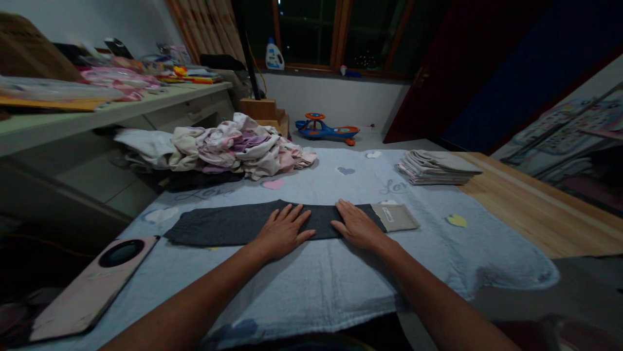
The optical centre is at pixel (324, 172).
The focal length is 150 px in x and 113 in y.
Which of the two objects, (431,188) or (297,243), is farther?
(431,188)

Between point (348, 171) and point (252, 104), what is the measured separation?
29.97 inches

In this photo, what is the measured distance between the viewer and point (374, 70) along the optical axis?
1.912 meters

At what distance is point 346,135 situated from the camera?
191.9 centimetres

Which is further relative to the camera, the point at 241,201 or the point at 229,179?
the point at 229,179

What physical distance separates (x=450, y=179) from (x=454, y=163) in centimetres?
7.1

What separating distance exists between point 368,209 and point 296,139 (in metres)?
1.999

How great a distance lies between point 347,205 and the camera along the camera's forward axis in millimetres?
407

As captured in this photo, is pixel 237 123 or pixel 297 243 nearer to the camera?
pixel 297 243

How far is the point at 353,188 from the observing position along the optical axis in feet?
1.706

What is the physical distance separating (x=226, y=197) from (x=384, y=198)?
481 millimetres

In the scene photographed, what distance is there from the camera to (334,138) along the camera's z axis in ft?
6.389

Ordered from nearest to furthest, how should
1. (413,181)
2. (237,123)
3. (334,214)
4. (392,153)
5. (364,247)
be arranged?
(364,247), (334,214), (237,123), (413,181), (392,153)

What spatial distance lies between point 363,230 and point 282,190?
288mm

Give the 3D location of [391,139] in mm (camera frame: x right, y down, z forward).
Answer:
(864, -571, 1944)

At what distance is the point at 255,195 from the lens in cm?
45.6

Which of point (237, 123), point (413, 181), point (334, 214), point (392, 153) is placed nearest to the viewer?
point (334, 214)

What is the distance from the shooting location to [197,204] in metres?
0.415

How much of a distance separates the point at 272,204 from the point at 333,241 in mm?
203

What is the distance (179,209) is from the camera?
1.299ft

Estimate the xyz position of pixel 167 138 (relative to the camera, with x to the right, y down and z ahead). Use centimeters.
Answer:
(-41.2, -12.0, 39.6)

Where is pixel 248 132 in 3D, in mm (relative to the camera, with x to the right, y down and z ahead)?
(-287, -200, 568)

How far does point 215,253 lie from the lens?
0.308m
